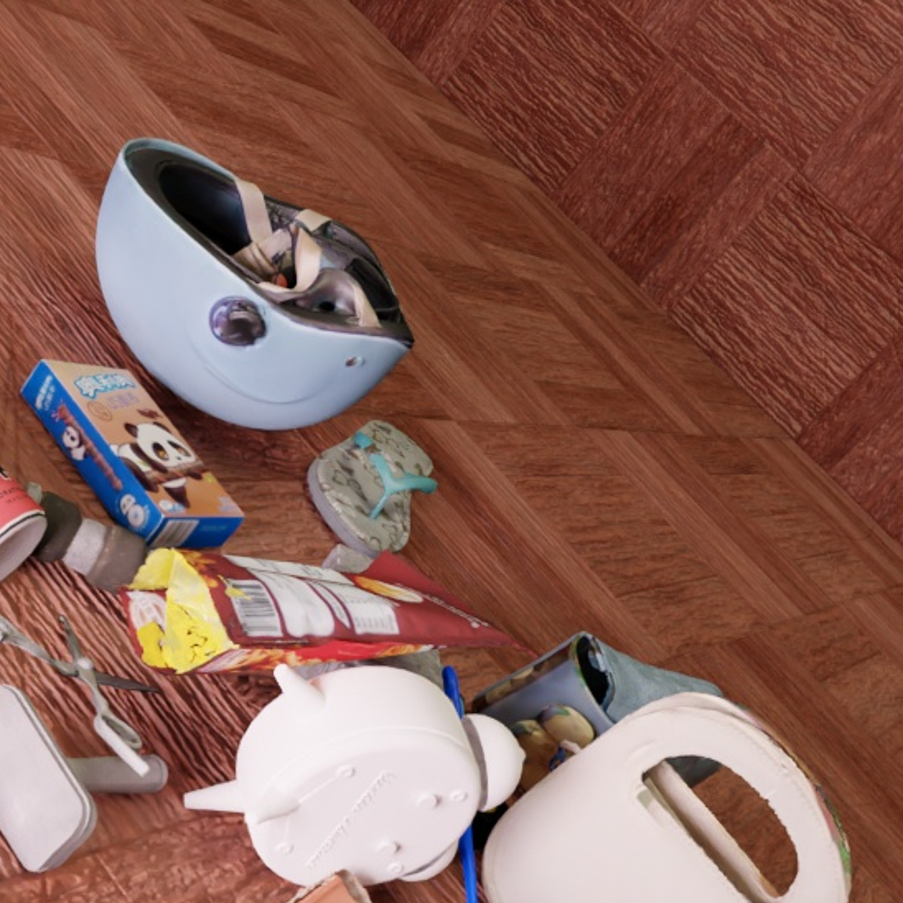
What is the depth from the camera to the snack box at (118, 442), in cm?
102.1
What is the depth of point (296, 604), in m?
0.791
